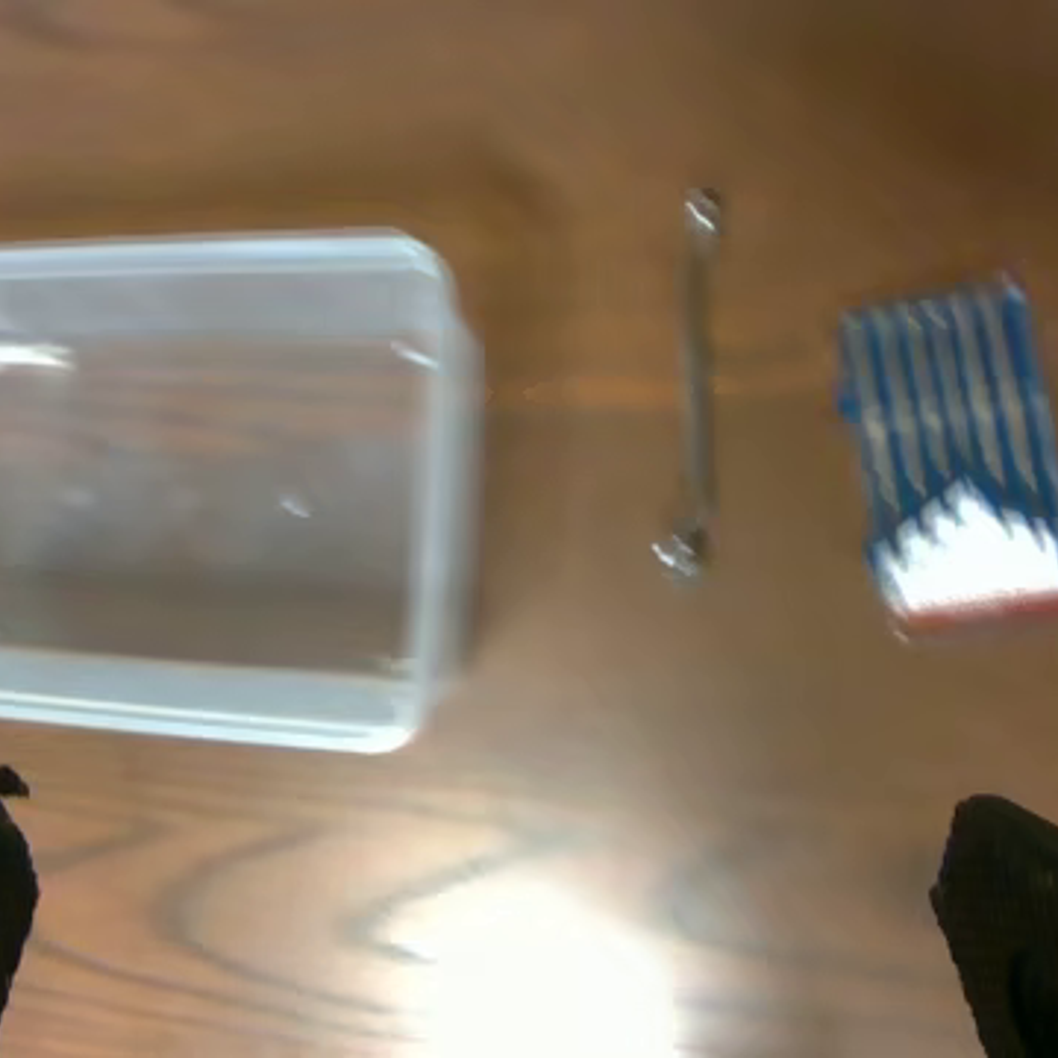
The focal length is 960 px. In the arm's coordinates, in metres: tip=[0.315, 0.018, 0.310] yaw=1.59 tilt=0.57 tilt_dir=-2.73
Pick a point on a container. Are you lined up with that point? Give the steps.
Container: pixel (95, 498)
Spot straight below the gripper: (662, 677)
Offset right in the image ≈ -0.279 m
Offset up in the image ≈ 0.083 m
Image right, in the arm's axes = (cos(yaw), sin(yaw)) = (cos(1.59), sin(1.59)) = (-0.019, 1.000)
Image up, in the arm's axes = (-sin(yaw), cos(yaw)) = (-1.000, -0.019)
Move = offset right · image right + offset up · image up = -0.279 · (-0.019, 1.000) + 0.083 · (-1.000, -0.019) = (-0.078, -0.281) m
Target = tip + move = (0.315, 0.018) + (-0.078, -0.281) = (0.237, -0.263) m
Distance to move = √((-0.078)² + (-0.281)²) = 0.292 m
Lined up (within 0.02 m)? 0.292 ≥ 0.02, so no
